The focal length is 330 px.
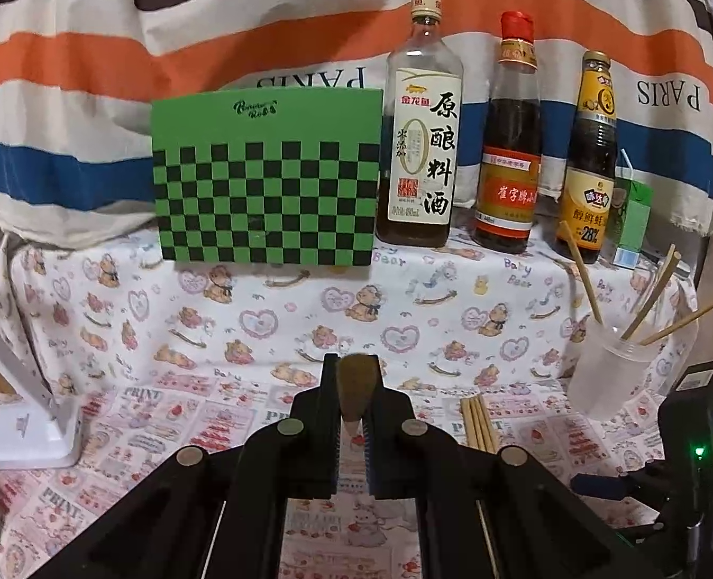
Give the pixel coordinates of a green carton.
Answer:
[631,218]

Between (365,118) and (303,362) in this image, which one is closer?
(365,118)

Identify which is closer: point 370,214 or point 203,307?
point 370,214

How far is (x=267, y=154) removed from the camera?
0.679 ft

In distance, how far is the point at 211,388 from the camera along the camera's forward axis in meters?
0.30

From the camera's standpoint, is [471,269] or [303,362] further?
[303,362]

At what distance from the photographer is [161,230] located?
22.7 cm

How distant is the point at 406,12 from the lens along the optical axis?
0.27m

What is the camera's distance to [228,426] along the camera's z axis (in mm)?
262

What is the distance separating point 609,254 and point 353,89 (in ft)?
1.17

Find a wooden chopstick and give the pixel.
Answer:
(359, 386)

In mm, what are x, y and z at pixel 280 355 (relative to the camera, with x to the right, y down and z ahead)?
(-74, 65, 307)

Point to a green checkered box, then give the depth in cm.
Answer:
[269, 190], 21.9 cm

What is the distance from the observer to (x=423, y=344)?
0.31 metres

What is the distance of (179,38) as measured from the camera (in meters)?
0.21

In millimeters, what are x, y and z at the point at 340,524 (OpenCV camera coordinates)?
(-10, 167, 186)

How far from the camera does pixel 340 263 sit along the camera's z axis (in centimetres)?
24.9

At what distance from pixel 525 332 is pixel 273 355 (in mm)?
264

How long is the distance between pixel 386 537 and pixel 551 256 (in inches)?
12.25

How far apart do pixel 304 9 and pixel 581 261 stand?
367mm
